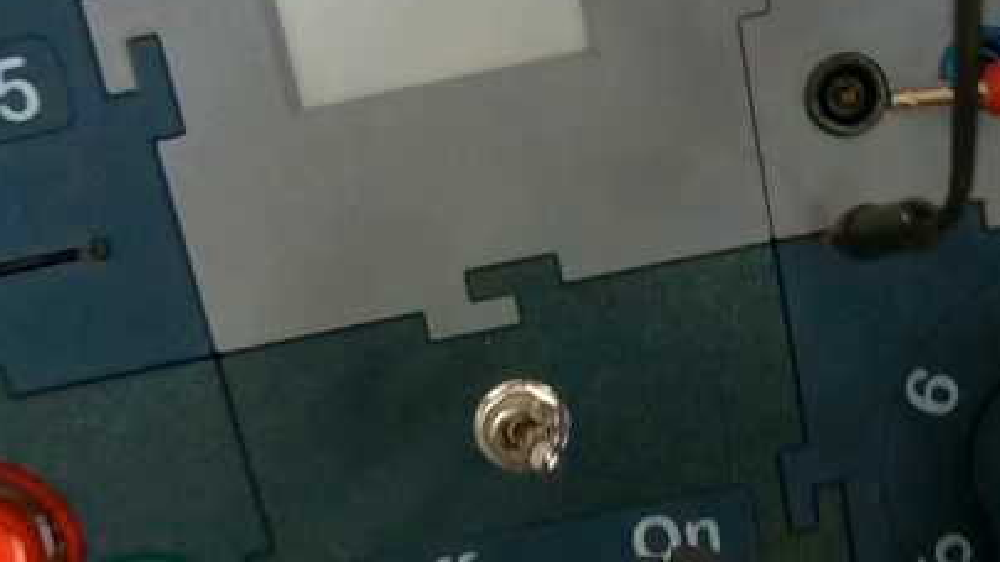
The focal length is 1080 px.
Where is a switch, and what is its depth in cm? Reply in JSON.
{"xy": [523, 429], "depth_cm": 19.4}
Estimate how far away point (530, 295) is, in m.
0.189
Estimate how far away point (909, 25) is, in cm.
18.0
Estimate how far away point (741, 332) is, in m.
0.192
